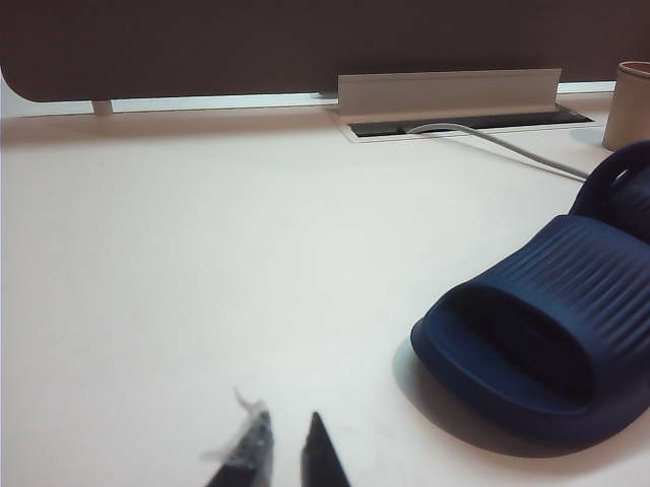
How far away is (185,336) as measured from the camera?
11.59 inches

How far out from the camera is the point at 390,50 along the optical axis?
670mm

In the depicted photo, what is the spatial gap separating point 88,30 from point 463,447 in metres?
0.61

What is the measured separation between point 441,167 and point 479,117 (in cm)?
21.4

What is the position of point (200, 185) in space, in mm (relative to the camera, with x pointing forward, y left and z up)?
(470, 135, 61)

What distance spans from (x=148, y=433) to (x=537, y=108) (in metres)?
0.72

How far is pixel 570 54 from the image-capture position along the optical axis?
746mm

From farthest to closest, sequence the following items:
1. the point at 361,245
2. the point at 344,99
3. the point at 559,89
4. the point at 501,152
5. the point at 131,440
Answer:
the point at 559,89
the point at 344,99
the point at 501,152
the point at 361,245
the point at 131,440

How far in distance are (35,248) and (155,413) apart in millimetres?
206

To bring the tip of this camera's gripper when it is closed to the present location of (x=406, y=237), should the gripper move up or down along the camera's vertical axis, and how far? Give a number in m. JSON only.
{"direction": "up", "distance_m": 0.044}

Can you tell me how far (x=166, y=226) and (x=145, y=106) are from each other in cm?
32.8

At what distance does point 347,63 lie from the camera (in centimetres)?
66.6

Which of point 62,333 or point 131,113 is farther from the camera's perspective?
point 131,113

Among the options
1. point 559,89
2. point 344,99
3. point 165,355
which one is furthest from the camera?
point 559,89

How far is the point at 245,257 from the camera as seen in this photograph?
1.210ft

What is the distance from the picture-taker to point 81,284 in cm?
33.3

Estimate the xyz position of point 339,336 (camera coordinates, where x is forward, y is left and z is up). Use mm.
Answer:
(300, -4, -60)

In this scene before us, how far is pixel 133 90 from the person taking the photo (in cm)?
61.8

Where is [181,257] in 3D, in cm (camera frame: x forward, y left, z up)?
(36.5, 12.1, -1.0)

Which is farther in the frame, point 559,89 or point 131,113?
point 559,89

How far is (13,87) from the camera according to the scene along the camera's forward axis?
58.0 centimetres

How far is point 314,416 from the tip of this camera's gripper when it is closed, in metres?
0.16

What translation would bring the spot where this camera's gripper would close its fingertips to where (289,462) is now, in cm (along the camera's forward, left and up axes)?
(13.2, 1.2, -6.9)

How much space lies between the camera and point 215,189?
1.518ft

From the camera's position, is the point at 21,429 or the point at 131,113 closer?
the point at 21,429

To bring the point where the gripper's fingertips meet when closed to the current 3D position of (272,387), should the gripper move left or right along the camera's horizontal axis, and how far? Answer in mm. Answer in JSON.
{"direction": "left", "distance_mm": 26}

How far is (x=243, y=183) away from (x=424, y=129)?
27.8 centimetres
